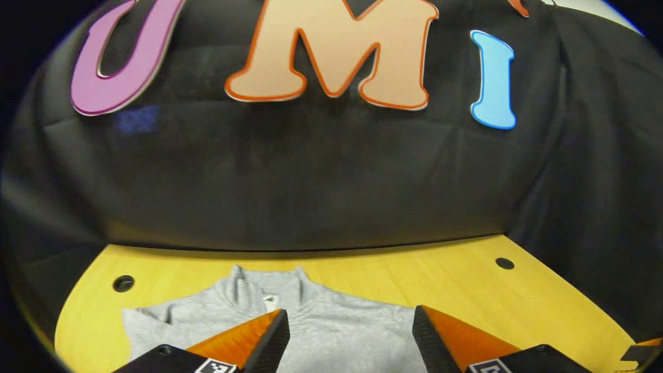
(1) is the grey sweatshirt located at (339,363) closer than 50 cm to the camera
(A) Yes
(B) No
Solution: A
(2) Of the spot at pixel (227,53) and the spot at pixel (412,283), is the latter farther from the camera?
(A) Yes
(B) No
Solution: A
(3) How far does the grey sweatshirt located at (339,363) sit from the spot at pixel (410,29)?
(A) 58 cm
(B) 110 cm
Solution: A
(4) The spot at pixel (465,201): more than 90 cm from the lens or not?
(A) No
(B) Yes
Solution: A
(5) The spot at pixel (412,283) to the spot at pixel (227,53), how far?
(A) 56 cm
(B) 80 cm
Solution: A
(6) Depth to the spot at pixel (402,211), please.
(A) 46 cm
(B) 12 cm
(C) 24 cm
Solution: A
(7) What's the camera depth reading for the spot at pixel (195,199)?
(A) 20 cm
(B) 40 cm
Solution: B
